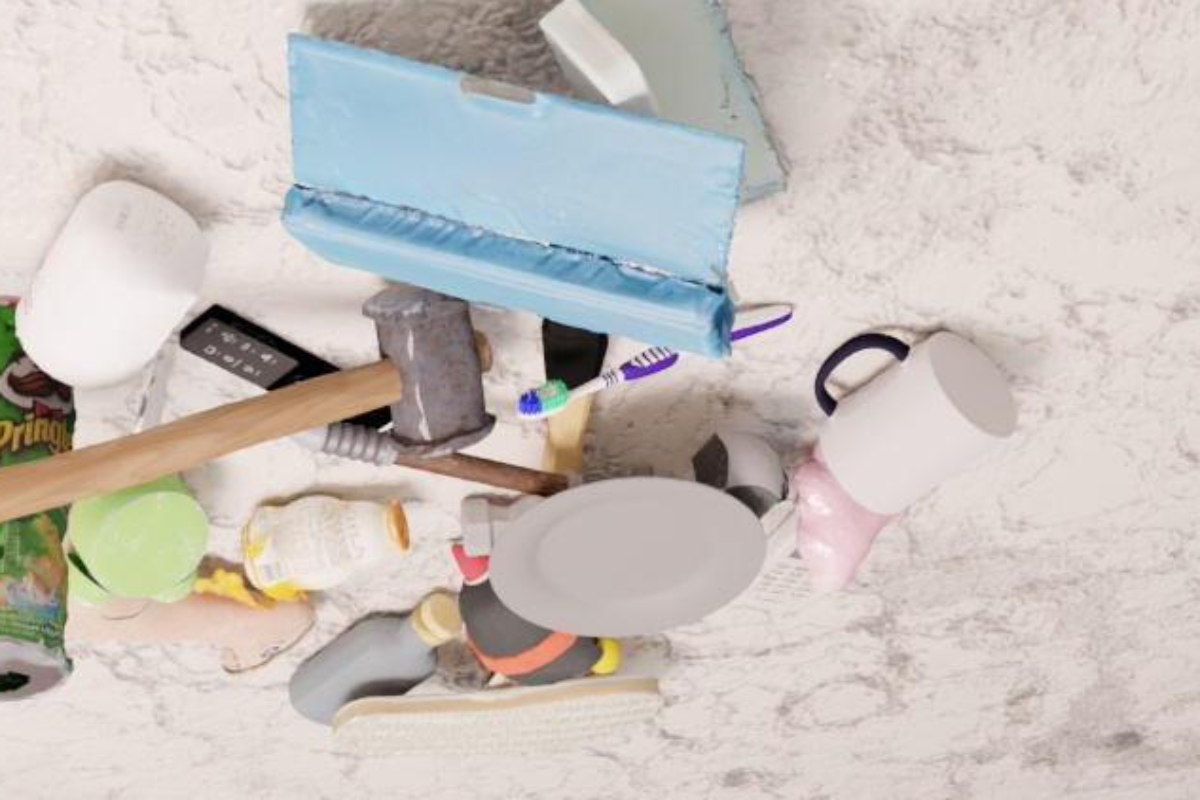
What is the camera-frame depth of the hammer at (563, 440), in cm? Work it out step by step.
Edge pixels: (581, 326), (470, 582)
True size parallel to the image plane ≈ 17.3 cm
Size in the image = √((581 − 470)² + (582 − 326)²) = 279 px
Focal length ≈ 1740 px
Distance = focal length × true size ÷ size in the image = 1740 × 17.3 ÷ 279 = 107.9 cm
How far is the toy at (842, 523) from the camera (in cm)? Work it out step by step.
Edge pixels: (791, 479), (871, 546)
True size parallel to the image plane ≈ 7.1 cm
Size in the image = √((871 − 791)² + (546 − 479)²) = 104 px
Distance = focal length × true size ÷ size in the image = 1740 × 7.1 ÷ 104 = 118.8 cm
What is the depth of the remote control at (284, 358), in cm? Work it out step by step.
Edge pixels: (190, 322), (390, 421)
True size parallel to the image plane ≈ 13.6 cm
Size in the image = √((390 − 190)² + (421 − 322)²) = 223 px
Distance = focal length × true size ÷ size in the image = 1740 × 13.6 ÷ 223 = 106.1 cm
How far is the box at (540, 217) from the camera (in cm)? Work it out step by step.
Edge pixels: (289, 143), (728, 250)
True size parallel to the image plane ≈ 22.3 cm
Size in the image = √((728 − 289)² + (250 − 143)²) = 452 px
Distance = focal length × true size ÷ size in the image = 1740 × 22.3 ÷ 452 = 85.8 cm
